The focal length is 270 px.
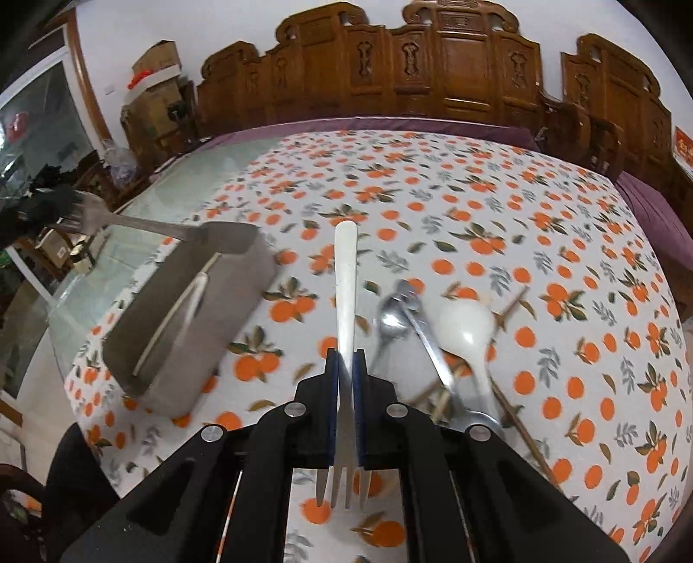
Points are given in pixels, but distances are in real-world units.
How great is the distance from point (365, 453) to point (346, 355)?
58 millimetres

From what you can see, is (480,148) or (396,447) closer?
(396,447)

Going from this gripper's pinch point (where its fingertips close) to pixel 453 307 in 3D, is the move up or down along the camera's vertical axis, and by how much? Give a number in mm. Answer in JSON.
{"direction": "up", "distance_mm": 24}

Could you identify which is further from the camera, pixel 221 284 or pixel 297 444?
pixel 221 284

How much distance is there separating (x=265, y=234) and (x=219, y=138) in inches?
61.92

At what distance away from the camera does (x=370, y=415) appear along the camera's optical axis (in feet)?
0.262

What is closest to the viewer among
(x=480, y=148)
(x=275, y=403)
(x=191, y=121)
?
(x=275, y=403)

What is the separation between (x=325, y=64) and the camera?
978mm

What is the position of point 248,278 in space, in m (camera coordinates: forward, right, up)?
(0.245, -0.093, 0.013)

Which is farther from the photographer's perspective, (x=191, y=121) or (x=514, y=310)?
(x=191, y=121)

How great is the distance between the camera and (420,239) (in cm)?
28.7

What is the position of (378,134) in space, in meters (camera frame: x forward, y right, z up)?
(0.545, 0.080, 0.372)

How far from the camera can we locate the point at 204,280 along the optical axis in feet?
0.974

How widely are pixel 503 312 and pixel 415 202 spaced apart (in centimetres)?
19.3

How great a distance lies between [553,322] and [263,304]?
287 millimetres

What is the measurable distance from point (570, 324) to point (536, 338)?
0.048 metres

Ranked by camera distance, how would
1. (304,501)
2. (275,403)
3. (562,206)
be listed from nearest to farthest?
(304,501)
(275,403)
(562,206)

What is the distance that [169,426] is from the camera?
187 millimetres

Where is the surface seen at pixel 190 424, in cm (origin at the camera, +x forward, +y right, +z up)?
(18.8, -13.8, -11.8)

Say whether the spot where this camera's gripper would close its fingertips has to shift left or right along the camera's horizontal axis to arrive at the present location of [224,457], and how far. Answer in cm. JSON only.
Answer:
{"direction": "left", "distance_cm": 3.4}

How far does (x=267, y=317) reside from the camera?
25.2 cm

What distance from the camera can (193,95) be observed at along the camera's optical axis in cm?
136.2

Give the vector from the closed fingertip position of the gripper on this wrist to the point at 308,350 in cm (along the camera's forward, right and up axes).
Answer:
(9.4, -3.2, -1.3)

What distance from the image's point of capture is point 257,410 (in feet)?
0.632

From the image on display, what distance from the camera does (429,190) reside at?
35.0 centimetres

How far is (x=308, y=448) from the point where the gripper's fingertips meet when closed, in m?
0.065

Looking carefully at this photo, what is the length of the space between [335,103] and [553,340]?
1370 mm
